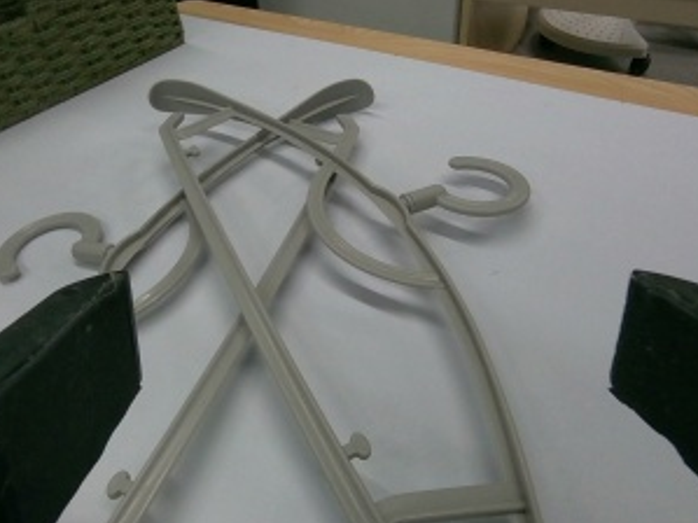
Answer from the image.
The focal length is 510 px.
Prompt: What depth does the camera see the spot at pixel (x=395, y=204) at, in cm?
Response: Maybe 29.1 centimetres.

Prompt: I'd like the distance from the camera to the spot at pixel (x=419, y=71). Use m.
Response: Approximately 0.451 metres.

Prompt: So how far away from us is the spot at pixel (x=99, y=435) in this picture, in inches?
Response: Looks like 3.1 inches.

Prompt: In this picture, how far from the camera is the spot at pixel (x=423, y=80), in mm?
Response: I'd say 439 millimetres.

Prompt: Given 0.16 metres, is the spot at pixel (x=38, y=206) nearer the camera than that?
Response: no

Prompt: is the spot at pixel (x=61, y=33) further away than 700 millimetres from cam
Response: no

